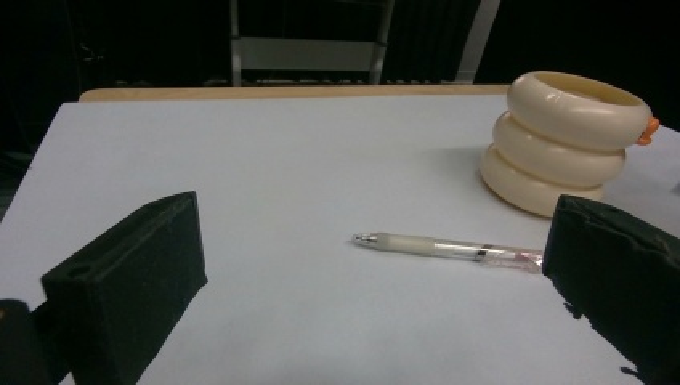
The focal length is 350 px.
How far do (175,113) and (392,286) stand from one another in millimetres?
292

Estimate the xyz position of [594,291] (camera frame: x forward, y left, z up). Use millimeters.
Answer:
(74, -55, -21)

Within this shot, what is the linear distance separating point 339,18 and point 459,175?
1714 mm

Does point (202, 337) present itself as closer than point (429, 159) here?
Yes

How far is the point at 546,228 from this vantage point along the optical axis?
278mm

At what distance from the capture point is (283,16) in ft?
5.59

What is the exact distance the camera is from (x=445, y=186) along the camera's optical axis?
0.31 meters

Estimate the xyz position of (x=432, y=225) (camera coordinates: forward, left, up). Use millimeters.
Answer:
(265, -71, -25)

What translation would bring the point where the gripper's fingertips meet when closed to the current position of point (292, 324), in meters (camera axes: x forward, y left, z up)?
(0.070, 0.035, -0.063)

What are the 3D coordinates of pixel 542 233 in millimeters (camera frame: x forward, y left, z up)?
(272, -161, -33)

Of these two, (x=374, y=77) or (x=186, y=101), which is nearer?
(x=186, y=101)

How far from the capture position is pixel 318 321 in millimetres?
186

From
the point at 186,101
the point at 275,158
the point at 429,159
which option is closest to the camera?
the point at 275,158

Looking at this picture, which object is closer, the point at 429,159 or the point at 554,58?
the point at 429,159

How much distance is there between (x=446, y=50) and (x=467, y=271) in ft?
7.61

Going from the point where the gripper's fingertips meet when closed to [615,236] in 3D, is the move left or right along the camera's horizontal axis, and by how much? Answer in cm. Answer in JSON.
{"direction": "right", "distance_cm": 4.4}

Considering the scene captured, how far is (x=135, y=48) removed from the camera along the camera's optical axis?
1664 millimetres

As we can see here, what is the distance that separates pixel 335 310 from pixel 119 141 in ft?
0.82

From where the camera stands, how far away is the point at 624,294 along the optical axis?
0.07m

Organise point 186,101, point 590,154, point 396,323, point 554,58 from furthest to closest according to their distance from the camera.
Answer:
point 554,58
point 186,101
point 590,154
point 396,323

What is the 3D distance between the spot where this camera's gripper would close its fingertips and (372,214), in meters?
0.15

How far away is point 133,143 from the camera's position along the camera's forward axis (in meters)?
0.31

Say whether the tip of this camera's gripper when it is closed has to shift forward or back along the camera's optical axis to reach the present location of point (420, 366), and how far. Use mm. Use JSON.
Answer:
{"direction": "forward", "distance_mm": 60}

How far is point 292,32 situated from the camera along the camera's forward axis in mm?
1761

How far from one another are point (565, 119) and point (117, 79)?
2.06 m

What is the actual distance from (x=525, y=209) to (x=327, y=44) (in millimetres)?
1682

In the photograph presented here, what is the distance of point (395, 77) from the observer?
221.1cm
